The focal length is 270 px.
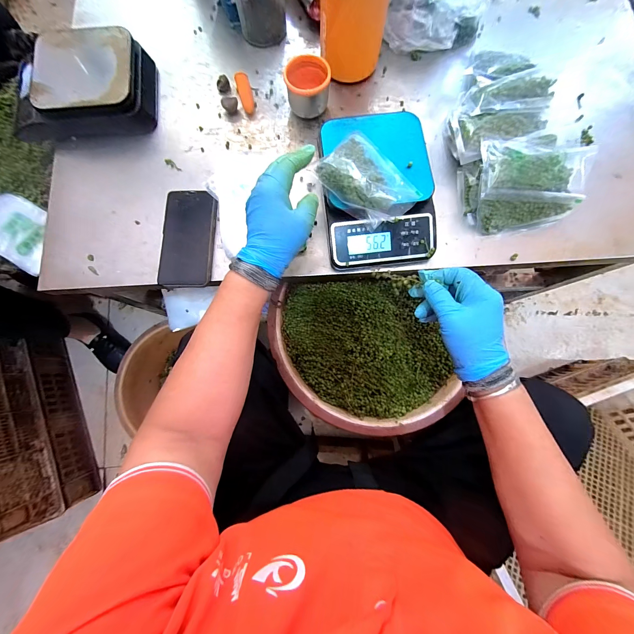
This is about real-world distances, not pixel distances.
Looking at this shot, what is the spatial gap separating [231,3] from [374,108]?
32.0 cm

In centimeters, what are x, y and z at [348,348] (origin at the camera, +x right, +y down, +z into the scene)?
(5.3, 5.5, 46.8)

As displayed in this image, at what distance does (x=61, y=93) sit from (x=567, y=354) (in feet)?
4.193

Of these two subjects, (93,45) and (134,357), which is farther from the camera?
(134,357)

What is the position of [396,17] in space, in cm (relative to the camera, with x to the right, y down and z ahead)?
(13.1, -49.3, 44.8)

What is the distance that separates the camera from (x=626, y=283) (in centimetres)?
85.4

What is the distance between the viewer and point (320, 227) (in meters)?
0.417

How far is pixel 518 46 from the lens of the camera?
48.5 centimetres

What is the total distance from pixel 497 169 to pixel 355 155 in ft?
0.637

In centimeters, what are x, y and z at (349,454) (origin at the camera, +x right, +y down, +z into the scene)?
(9.0, 38.3, 75.8)

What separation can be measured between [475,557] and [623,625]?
0.650 feet

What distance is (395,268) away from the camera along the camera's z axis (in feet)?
1.319

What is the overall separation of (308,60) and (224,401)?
492 millimetres

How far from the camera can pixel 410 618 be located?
7.03 inches

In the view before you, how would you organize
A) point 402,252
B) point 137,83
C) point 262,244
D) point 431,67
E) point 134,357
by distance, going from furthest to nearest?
point 134,357 → point 431,67 → point 137,83 → point 402,252 → point 262,244

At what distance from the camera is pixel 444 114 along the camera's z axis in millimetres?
452

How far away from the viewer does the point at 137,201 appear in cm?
43.1

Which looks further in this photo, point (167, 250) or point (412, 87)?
point (412, 87)

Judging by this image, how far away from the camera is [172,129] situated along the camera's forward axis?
1.483ft

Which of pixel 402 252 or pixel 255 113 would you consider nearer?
pixel 402 252

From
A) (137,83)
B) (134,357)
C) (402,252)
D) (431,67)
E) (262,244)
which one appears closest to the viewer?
(262,244)

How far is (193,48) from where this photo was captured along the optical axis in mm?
496

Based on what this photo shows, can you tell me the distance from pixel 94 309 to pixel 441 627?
3.661 ft
